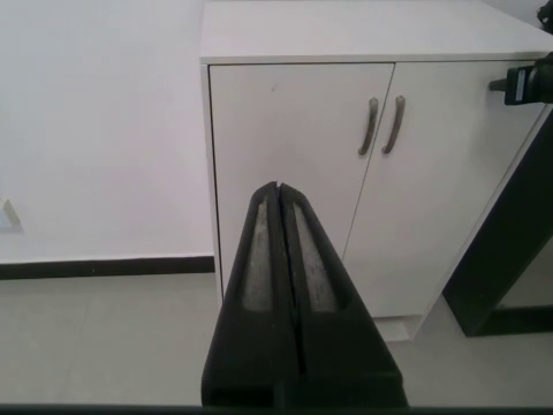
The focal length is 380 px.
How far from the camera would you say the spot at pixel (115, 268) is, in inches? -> approx. 40.8 in
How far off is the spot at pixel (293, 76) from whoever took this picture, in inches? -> approx. 18.3 in
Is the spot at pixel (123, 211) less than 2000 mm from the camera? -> yes
